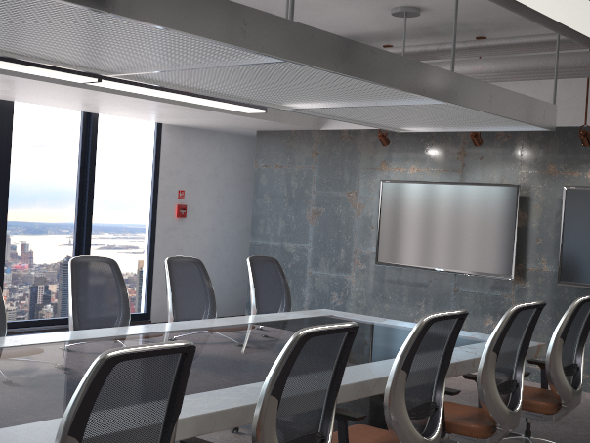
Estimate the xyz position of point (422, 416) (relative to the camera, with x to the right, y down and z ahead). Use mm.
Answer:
(602, 923, 4198)

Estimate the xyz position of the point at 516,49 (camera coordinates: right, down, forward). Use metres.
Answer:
(1.96, -1.53, 7.85)

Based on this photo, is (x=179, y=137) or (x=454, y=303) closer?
(x=454, y=303)

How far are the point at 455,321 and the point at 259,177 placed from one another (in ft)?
22.8

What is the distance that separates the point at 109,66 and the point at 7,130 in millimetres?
4953

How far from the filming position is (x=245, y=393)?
390 cm

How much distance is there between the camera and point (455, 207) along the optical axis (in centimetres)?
926

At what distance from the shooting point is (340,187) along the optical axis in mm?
10306

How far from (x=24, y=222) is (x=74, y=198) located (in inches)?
29.3

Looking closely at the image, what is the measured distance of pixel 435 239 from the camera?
9397 mm

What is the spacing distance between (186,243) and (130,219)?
1021 mm

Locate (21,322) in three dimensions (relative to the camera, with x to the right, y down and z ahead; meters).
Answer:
(-3.06, 1.13, 9.53)

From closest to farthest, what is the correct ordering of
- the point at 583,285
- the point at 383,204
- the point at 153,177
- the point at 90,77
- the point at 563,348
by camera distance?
the point at 563,348, the point at 90,77, the point at 583,285, the point at 383,204, the point at 153,177

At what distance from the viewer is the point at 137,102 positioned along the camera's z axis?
851 cm

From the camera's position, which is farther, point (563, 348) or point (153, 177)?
point (153, 177)

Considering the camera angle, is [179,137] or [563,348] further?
[179,137]

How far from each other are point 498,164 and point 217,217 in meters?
4.24

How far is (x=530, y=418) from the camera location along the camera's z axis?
581 centimetres

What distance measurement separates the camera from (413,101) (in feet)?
18.3

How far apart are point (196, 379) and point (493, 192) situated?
5.58 m

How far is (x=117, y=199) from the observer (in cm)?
1048

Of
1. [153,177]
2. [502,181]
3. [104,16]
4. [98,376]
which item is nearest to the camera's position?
[98,376]

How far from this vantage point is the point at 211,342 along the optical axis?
5237 millimetres
